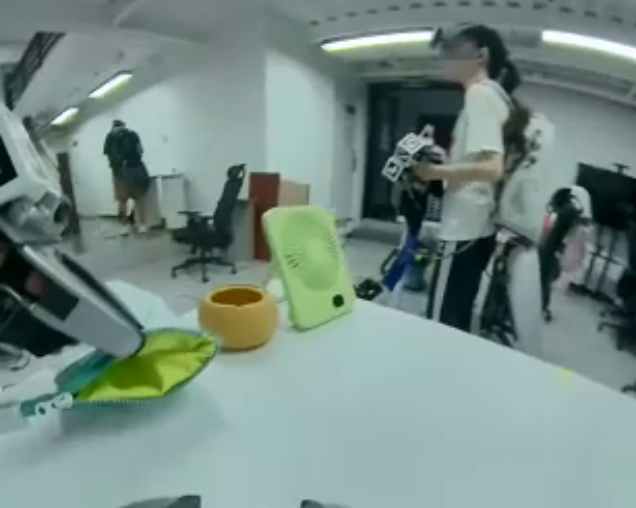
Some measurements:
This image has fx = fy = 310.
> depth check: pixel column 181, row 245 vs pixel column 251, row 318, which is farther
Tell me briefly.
Pixel column 181, row 245, I'd say.
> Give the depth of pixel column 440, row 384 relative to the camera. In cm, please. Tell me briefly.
Somewhere near 31.0 cm.
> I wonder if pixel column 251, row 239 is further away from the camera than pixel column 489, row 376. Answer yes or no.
Yes.
